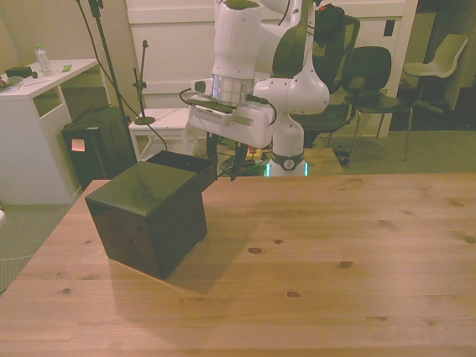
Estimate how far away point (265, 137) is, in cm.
64.8
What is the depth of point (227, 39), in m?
0.590
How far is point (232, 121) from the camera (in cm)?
67.4
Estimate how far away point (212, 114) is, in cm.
69.7
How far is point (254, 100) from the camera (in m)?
0.643
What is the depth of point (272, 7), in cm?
79.2
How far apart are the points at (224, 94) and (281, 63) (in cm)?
13.6
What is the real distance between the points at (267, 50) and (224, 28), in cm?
10.8
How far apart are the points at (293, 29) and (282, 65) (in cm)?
7.0
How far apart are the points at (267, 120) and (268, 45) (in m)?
0.152
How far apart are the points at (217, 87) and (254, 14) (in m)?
0.141
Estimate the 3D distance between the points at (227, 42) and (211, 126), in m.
0.175
